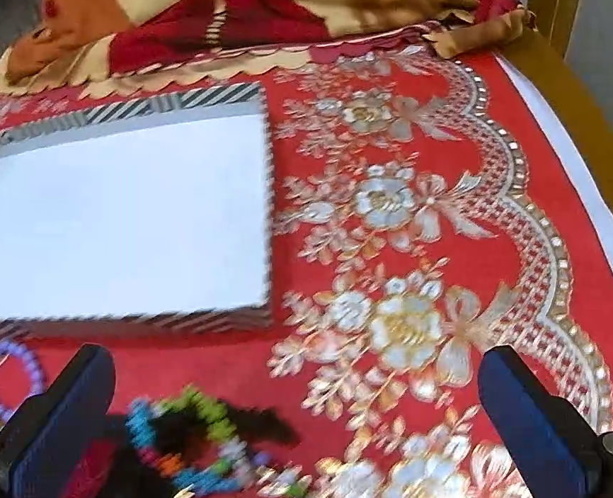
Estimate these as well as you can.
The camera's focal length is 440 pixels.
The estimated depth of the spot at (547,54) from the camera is 45.0 cm.
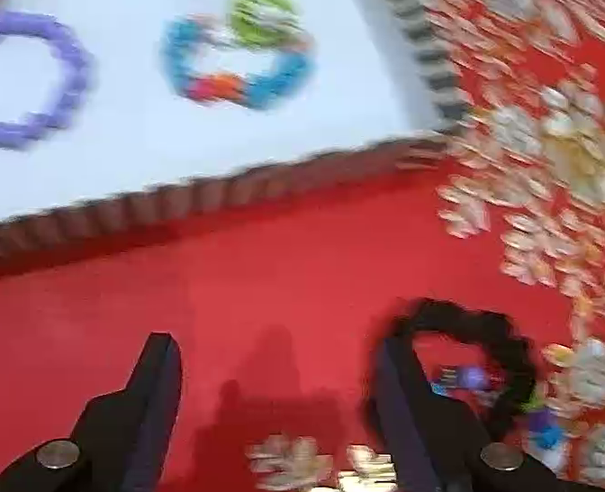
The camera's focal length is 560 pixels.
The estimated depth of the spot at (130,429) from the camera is 8.4 cm.
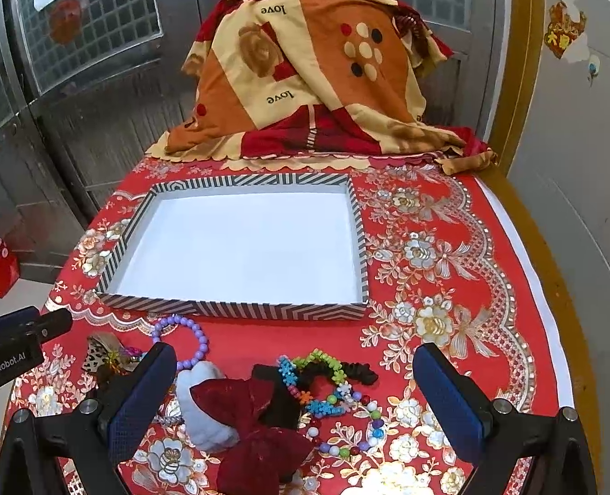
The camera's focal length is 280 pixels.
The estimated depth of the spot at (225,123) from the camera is 55.8 cm.
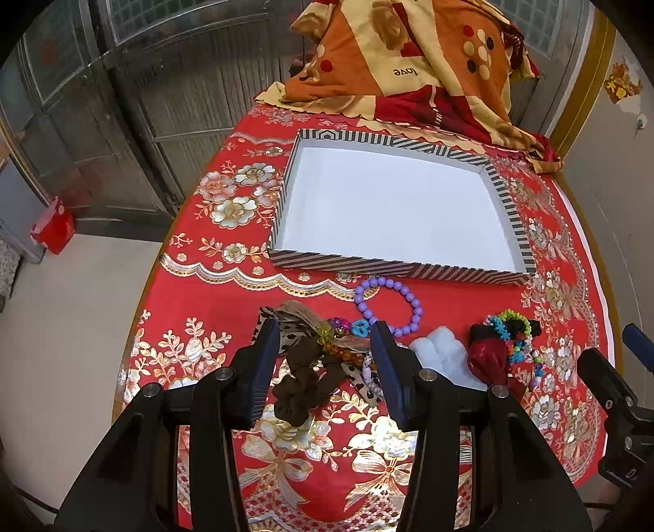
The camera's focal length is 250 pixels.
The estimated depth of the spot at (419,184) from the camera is 34.5 cm.
